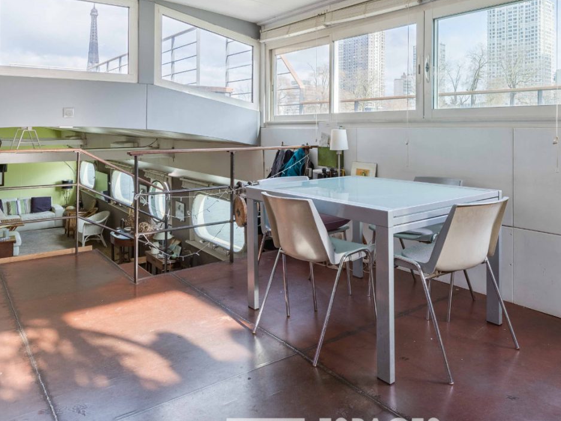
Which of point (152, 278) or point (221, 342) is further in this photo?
point (152, 278)

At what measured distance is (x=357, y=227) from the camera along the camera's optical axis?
397 centimetres

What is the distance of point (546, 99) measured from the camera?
3.08 metres

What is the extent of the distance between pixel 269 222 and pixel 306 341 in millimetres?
760

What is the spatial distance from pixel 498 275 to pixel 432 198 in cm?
79

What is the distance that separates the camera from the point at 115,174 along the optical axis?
1105 centimetres

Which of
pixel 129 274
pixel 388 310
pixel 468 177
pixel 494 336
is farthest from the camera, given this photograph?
pixel 129 274

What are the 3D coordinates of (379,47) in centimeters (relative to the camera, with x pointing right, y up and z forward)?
(105, 173, 457)

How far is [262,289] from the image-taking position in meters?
3.88

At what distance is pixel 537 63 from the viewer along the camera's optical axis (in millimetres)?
3127

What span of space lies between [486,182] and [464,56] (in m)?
1.14

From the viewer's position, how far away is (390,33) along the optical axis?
173 inches

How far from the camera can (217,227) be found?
982 centimetres

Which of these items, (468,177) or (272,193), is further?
(468,177)

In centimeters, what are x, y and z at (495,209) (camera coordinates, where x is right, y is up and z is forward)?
(115, 0, 231)

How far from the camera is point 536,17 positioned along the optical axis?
3.11 meters

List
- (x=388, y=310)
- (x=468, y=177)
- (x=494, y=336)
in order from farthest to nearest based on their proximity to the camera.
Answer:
(x=468, y=177), (x=494, y=336), (x=388, y=310)

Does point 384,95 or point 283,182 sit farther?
point 384,95

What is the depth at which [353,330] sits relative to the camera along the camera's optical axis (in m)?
3.00

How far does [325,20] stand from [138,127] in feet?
8.18

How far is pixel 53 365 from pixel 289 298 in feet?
5.12

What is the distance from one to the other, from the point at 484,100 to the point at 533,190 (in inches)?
34.9

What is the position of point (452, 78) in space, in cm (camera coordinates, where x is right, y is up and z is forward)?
(153, 117, 378)
